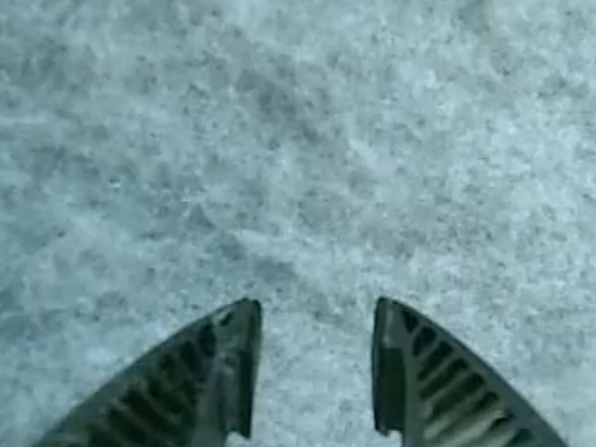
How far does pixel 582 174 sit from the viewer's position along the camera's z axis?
0.520 ft

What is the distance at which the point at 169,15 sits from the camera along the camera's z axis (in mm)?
142

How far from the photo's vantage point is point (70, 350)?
133mm

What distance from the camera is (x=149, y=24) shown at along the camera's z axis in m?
0.141

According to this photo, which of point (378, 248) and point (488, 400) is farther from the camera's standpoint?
point (378, 248)

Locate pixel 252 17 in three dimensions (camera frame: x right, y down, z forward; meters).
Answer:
(-0.008, -0.037, 0.145)

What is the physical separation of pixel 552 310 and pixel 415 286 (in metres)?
0.028

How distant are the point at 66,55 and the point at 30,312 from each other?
4.2 centimetres

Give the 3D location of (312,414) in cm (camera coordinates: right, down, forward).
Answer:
(0.3, 3.2, 14.2)

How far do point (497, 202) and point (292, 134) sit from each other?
0.135 feet

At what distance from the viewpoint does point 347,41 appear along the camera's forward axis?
14.9 centimetres

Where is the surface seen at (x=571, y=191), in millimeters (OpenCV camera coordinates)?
(53, -6, 158)

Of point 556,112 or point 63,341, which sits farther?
point 556,112

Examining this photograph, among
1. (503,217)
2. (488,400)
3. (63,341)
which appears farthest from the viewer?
(503,217)

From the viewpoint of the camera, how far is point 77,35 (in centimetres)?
13.8

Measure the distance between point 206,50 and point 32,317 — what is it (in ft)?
0.172

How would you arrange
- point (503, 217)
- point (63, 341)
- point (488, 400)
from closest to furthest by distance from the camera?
point (488, 400) → point (63, 341) → point (503, 217)

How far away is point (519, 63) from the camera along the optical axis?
158 millimetres

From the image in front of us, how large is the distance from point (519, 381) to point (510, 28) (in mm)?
67

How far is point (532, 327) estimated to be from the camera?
153 millimetres

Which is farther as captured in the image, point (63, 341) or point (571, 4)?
point (571, 4)

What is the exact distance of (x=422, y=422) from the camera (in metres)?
0.097
